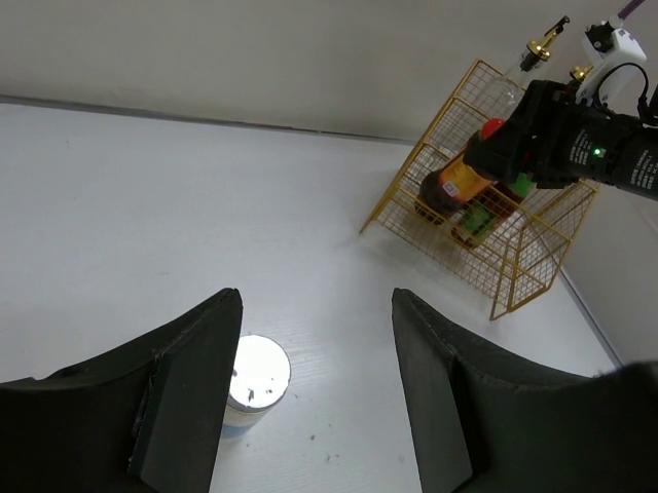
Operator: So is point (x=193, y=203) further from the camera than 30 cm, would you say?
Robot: Yes
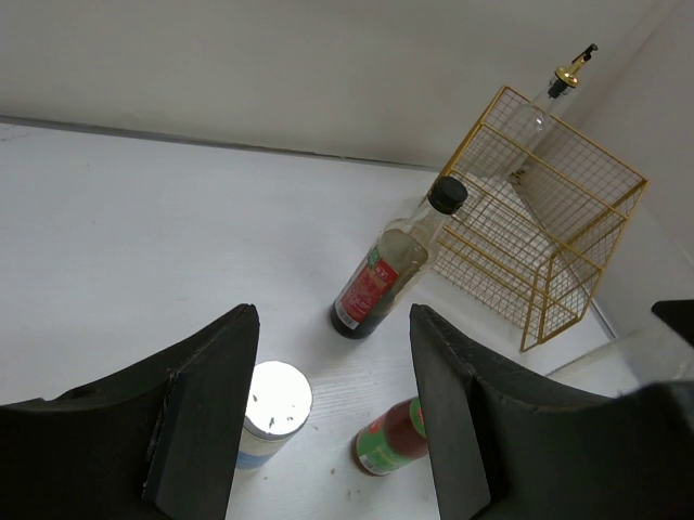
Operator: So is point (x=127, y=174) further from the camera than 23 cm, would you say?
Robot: Yes
